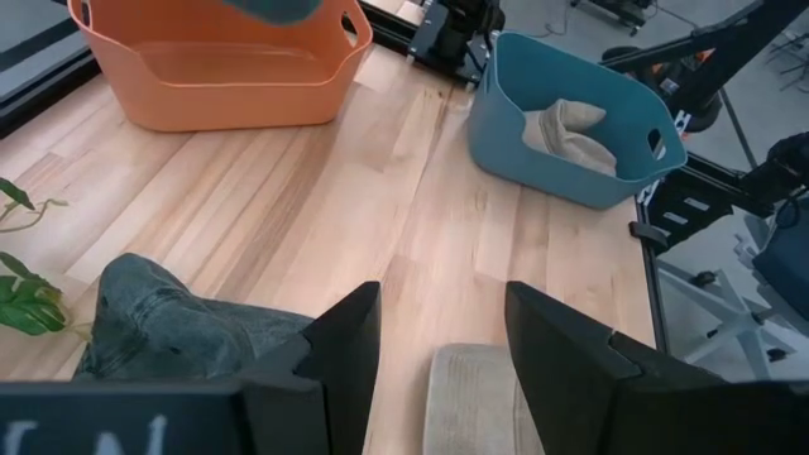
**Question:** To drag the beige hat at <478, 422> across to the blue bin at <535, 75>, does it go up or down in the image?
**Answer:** up

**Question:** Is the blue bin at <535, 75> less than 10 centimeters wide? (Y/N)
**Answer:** N

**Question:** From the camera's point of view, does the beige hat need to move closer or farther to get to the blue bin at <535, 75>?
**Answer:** farther

